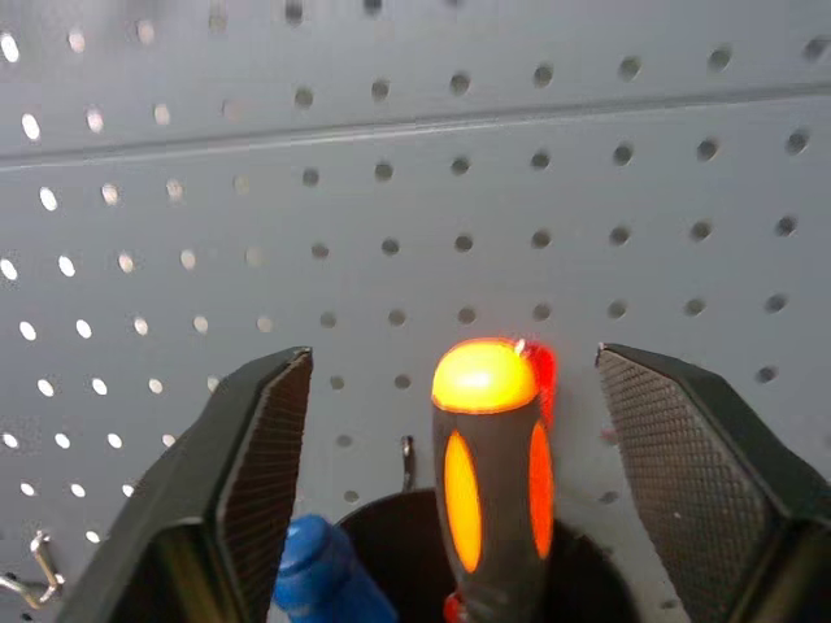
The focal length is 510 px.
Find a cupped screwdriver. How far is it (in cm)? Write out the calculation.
Pixel: (490, 448)
Endpoints: (435, 480), (552, 480)
Span in pixels = 552 - 435 = 117 px
Actual span ≈ 2.7 cm
Distance = focal length · actual span / span in pixels = 510 · 2.7 / 117 = 11.8 cm
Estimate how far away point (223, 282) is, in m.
0.186
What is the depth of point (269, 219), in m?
0.176
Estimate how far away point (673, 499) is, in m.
0.077
